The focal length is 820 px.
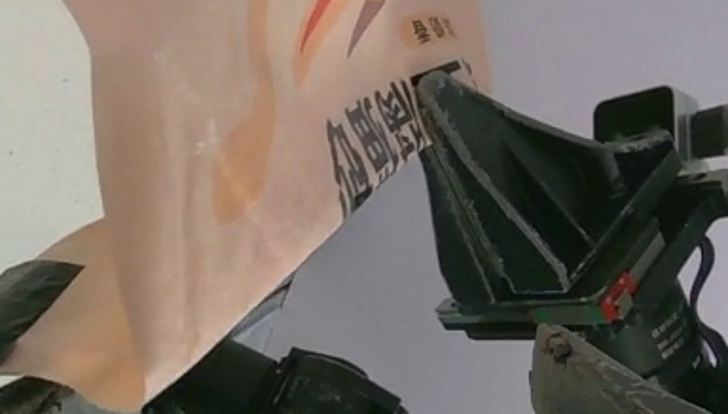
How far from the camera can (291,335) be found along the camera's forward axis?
0.885m

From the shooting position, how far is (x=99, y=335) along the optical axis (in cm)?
10.7

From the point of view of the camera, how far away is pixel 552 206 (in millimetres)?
280

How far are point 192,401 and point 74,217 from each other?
22.3 centimetres

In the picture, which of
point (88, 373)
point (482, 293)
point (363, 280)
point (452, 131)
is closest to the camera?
point (88, 373)

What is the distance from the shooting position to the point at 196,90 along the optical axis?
0.112 meters

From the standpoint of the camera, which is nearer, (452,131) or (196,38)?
(196,38)

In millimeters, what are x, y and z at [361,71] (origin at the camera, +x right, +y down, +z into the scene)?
(-1, -34, 206)

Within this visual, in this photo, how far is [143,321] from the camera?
0.105 m

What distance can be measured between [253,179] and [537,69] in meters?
0.718

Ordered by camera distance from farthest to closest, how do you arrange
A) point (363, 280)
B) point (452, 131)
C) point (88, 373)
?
point (363, 280) → point (452, 131) → point (88, 373)

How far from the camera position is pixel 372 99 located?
0.215 m

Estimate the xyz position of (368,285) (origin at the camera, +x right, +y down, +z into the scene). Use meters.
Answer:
(0.004, 0.084, 0.863)

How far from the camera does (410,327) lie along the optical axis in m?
0.857

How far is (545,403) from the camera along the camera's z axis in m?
0.135

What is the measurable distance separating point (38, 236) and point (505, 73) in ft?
1.905

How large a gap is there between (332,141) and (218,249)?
6.6 centimetres

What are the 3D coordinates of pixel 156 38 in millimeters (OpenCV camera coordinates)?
(-26, -21, 103)

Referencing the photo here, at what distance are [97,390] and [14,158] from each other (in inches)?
8.07

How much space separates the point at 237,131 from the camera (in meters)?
0.123

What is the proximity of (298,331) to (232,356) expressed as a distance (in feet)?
1.135

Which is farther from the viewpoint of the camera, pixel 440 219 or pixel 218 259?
pixel 440 219

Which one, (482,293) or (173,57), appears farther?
(482,293)
